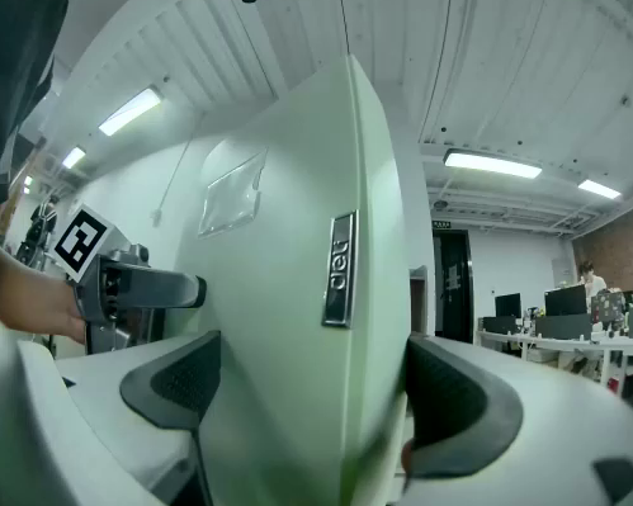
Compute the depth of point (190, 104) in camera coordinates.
145.7 cm
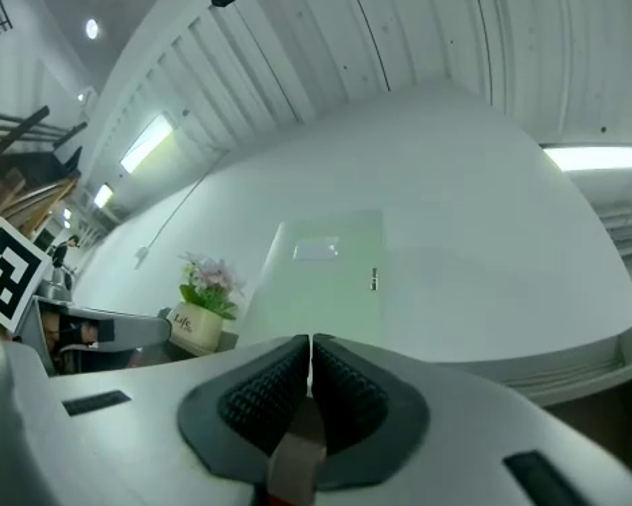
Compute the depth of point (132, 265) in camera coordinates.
112.0 cm
